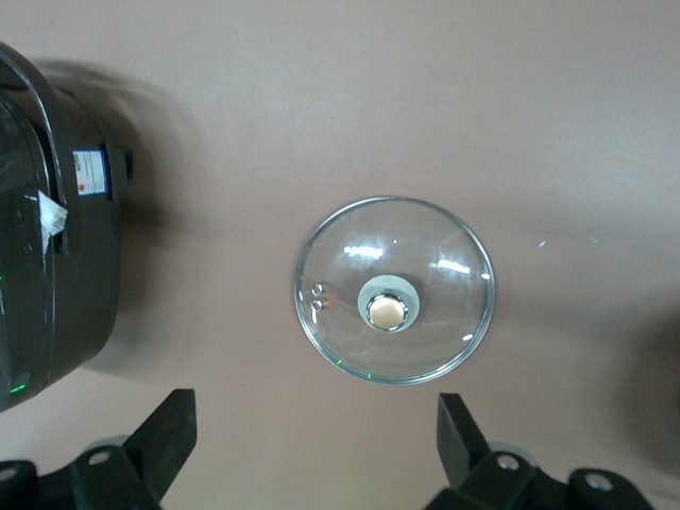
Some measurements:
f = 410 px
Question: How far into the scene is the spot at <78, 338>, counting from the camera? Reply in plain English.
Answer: The spot at <78, 338> sits about 462 millimeters away.

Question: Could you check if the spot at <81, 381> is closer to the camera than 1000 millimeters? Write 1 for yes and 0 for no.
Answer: 1

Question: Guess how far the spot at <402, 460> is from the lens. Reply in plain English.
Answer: Looks like 560 millimeters.

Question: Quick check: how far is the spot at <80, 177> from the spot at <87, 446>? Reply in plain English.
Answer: That's roughly 466 millimeters.

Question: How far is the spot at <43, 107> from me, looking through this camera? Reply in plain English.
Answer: The depth is 362 millimeters.

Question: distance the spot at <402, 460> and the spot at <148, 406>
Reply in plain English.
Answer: 377 millimeters

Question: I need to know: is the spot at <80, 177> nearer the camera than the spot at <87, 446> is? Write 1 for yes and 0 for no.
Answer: 1

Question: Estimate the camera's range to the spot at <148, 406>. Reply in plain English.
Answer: Approximately 607 millimeters.

